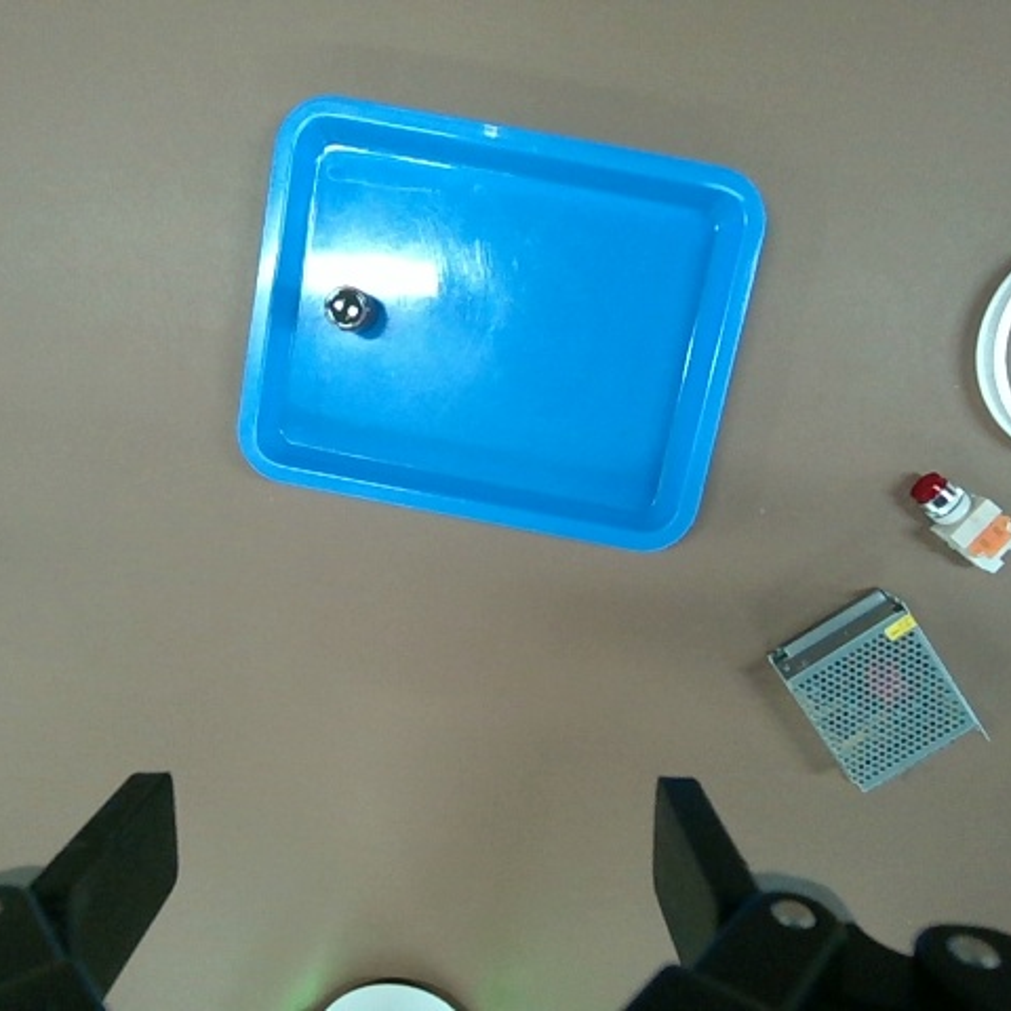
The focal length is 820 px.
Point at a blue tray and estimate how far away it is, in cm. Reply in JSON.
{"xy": [536, 378], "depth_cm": 59.6}
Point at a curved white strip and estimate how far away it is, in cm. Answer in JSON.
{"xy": [995, 331], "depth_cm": 55.9}
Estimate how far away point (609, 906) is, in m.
0.676
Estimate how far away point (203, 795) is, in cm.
67.3
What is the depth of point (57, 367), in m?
0.611
